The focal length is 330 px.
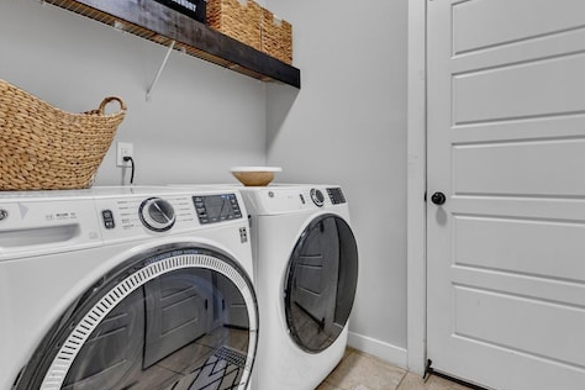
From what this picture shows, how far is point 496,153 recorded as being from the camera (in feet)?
4.64

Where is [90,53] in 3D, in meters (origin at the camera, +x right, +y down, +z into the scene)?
(-0.84, -0.60, 1.41)

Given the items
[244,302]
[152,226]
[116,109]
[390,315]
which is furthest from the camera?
[390,315]

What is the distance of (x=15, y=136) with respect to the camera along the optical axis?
2.90 ft

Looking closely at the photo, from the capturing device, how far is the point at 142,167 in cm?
159

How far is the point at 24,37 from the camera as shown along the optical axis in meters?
1.23

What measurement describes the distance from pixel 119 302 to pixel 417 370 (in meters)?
1.50

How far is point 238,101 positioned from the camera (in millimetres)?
2041

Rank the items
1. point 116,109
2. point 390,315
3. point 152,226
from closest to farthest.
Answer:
point 152,226, point 116,109, point 390,315

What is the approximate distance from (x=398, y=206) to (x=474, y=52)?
82 cm

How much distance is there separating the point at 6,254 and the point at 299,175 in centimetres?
159

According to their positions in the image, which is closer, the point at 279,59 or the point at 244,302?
the point at 244,302

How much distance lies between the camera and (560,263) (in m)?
1.31

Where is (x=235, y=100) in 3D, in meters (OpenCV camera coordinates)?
(-0.35, -0.58, 2.01)

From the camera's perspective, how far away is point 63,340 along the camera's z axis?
675 mm

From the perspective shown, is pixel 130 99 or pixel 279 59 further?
pixel 279 59

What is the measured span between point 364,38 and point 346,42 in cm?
12

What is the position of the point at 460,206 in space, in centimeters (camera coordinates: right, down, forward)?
(80, 5, 152)

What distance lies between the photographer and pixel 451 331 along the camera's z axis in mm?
1596

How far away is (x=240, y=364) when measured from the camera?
1052mm

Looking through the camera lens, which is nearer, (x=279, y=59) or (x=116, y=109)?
(x=116, y=109)

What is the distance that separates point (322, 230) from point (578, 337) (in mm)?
1103

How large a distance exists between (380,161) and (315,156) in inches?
16.8
